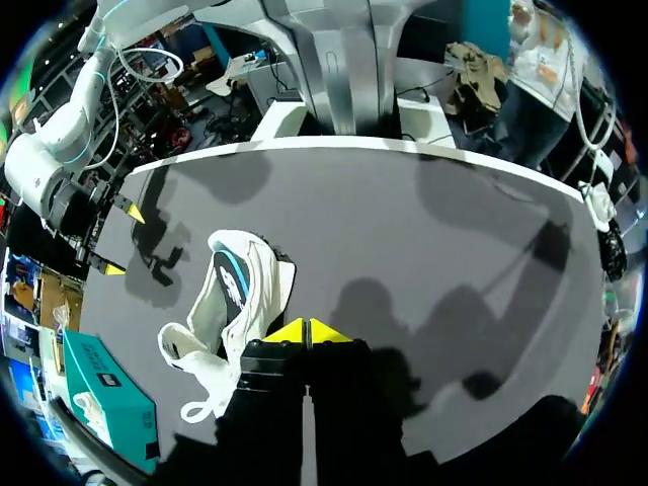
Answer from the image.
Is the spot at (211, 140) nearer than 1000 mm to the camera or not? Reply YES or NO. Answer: NO.
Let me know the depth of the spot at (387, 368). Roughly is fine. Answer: 234 mm.
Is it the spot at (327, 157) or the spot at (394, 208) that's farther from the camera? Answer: The spot at (327, 157).
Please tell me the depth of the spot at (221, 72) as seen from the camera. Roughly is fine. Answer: 2382 mm.
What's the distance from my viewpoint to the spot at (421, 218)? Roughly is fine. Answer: 304 mm.
